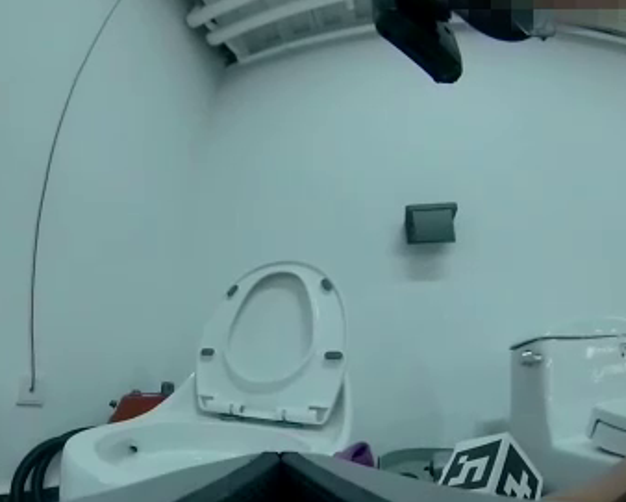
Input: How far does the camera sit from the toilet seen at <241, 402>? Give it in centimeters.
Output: The depth is 53.7 centimeters.
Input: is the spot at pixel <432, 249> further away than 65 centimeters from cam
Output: yep
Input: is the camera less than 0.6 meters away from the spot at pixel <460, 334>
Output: nope
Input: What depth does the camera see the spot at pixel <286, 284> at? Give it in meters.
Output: Roughly 0.746 meters from the viewpoint.
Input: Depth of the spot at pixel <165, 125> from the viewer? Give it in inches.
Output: I'd say 50.9 inches.
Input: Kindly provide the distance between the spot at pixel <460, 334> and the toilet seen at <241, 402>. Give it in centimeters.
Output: approx 73.2 centimeters
